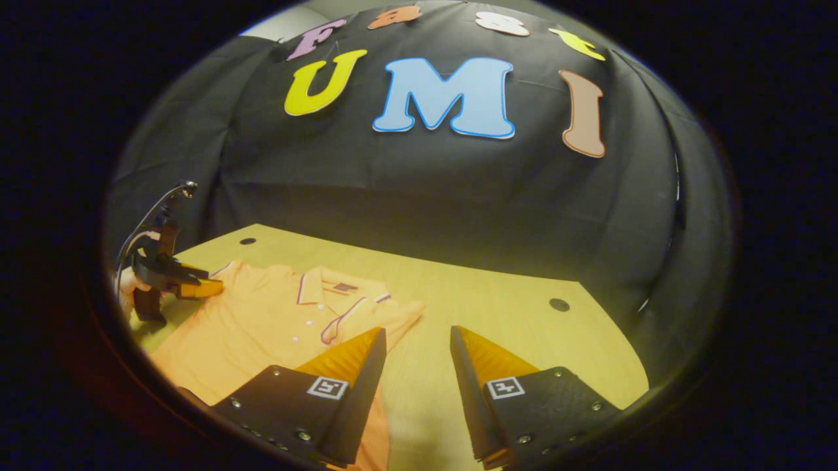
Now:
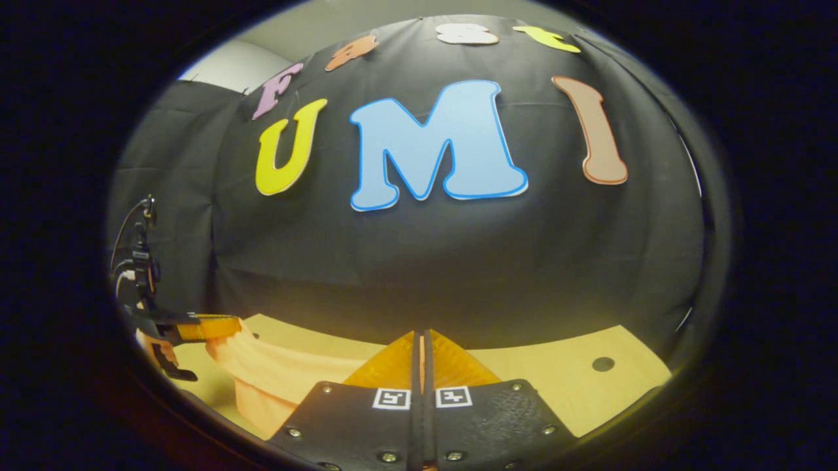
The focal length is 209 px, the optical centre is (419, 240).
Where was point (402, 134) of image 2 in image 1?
[426, 84]
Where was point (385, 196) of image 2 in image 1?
[403, 123]
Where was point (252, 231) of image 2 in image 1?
[272, 146]
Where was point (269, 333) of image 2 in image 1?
[263, 238]
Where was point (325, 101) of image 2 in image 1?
[365, 51]
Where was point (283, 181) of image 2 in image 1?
[314, 105]
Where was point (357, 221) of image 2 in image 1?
[373, 139]
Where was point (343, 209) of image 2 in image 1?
[363, 129]
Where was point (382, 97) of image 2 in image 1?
[415, 56]
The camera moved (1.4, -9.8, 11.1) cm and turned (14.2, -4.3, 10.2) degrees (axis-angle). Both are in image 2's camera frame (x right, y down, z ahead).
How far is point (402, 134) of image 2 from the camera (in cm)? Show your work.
In image 1: (426, 84)
Lens distortion: too large to triangulate
Depth ≈ 37.9 cm
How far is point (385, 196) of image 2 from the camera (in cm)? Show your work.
In image 1: (403, 123)
Lens distortion: too large to triangulate
Depth ≈ 40.1 cm
